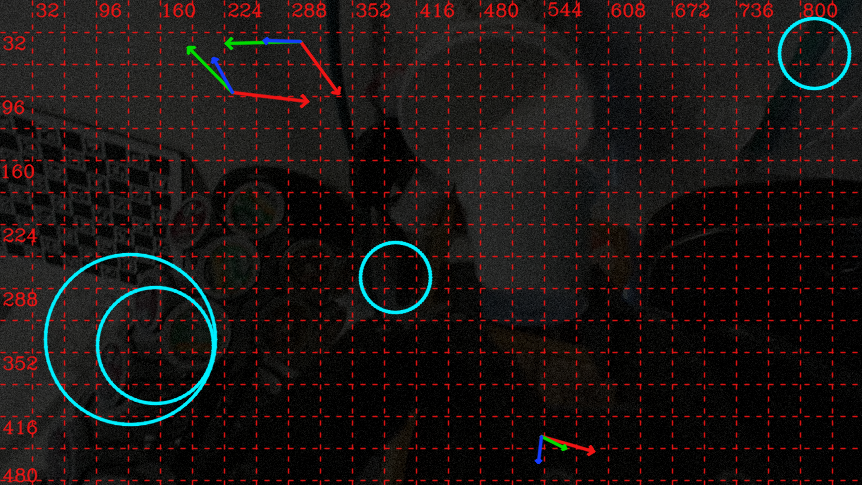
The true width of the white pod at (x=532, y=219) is 4 cm.
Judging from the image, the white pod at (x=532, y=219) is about 6 cm long.
